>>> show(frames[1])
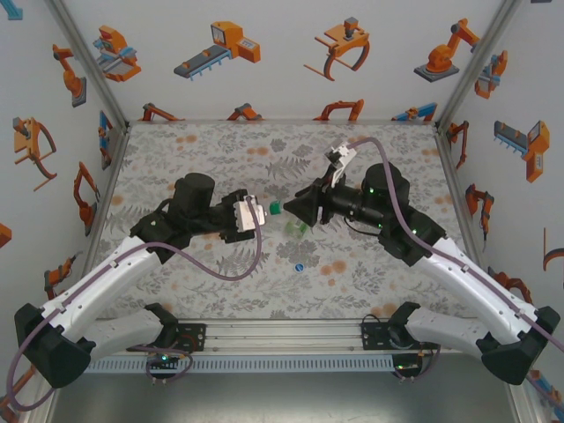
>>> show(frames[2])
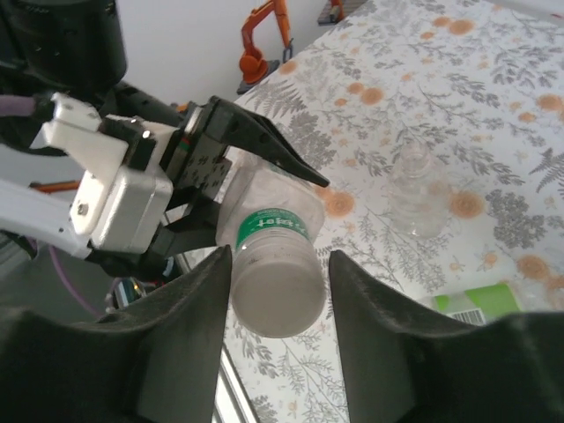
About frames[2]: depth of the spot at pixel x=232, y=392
About 17.8 inches.

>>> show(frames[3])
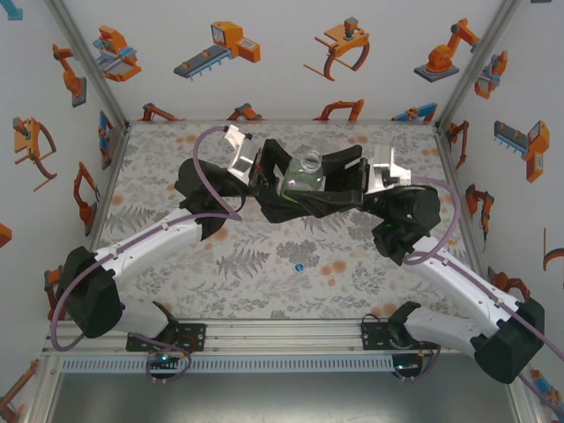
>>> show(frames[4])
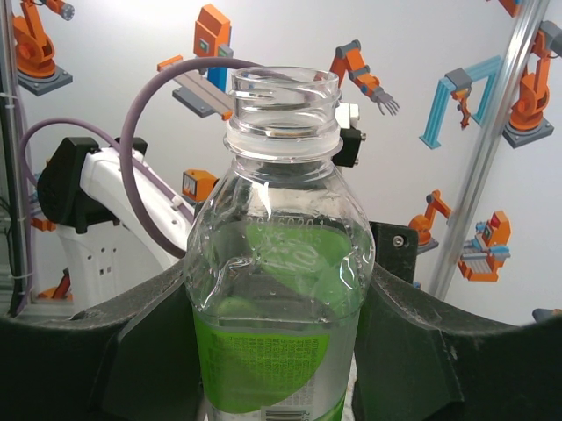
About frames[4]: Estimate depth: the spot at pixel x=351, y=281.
3.9 inches or so.

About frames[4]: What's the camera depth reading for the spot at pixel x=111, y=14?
It's about 25.1 inches away.

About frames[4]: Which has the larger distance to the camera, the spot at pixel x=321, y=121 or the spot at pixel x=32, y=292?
Looks like the spot at pixel x=32, y=292.

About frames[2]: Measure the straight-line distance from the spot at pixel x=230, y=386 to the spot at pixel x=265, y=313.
Roughly 14.8 inches in a straight line.

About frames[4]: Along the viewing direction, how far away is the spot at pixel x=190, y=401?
4.2 inches or so.

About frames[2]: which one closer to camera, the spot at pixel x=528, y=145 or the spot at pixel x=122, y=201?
It looks like the spot at pixel x=122, y=201 is nearer.

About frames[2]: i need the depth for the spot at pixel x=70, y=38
Looks like 7.2 inches.

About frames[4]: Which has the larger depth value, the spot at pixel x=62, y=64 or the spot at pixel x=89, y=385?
Probably the spot at pixel x=62, y=64.

